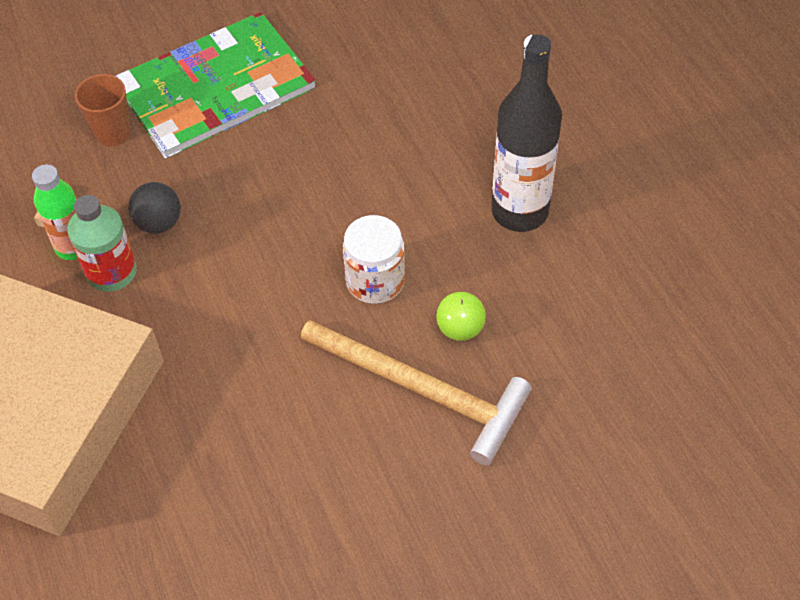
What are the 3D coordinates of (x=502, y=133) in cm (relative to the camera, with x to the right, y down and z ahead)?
(12.2, -19.8, 147.4)

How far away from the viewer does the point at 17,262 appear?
1.593 meters

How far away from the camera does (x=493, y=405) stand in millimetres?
1445

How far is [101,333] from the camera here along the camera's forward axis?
4.729 feet

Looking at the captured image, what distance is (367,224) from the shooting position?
149.9cm

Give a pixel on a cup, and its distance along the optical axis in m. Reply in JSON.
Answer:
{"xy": [105, 108], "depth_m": 1.701}

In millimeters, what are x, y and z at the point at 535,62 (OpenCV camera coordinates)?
(151, -265, 1379)

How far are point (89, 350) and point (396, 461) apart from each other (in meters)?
0.377

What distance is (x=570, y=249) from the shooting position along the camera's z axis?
1590 millimetres

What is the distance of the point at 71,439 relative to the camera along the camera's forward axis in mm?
1367

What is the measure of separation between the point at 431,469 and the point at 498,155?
393 millimetres

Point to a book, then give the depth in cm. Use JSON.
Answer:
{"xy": [214, 84], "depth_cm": 173.7}

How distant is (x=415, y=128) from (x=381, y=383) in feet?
1.328

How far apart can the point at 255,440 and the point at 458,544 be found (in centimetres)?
26.8

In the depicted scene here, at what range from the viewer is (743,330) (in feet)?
4.984

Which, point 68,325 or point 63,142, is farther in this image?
point 63,142

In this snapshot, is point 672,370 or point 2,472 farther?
point 672,370

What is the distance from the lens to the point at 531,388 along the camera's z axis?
4.799 feet

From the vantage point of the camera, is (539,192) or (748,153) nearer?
(539,192)
